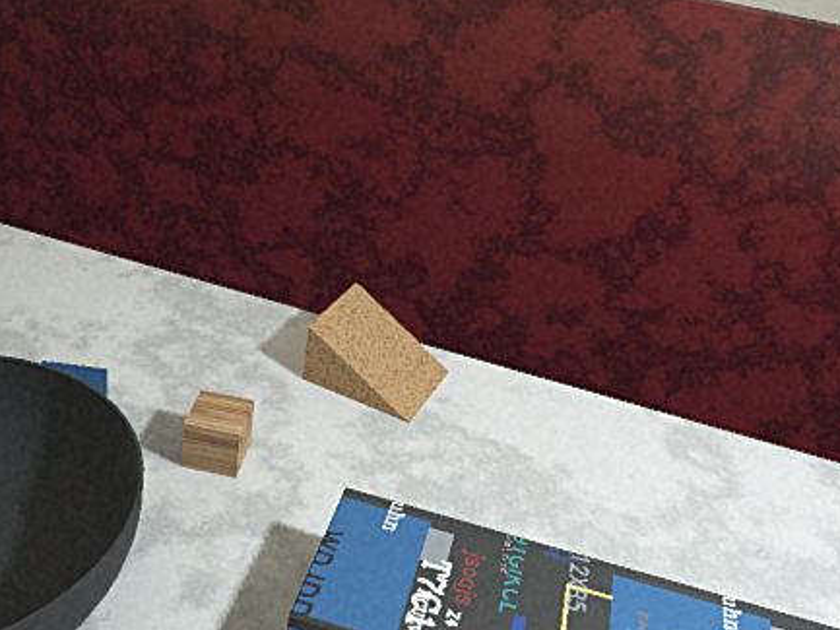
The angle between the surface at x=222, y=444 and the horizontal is 90 deg.
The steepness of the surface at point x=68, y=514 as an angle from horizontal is 40 deg.
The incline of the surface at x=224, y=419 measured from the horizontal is 1 deg.
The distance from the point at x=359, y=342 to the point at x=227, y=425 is 0.10 metres.
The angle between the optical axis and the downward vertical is 58 deg.
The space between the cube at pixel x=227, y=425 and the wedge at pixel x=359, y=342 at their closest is 0.06 metres.
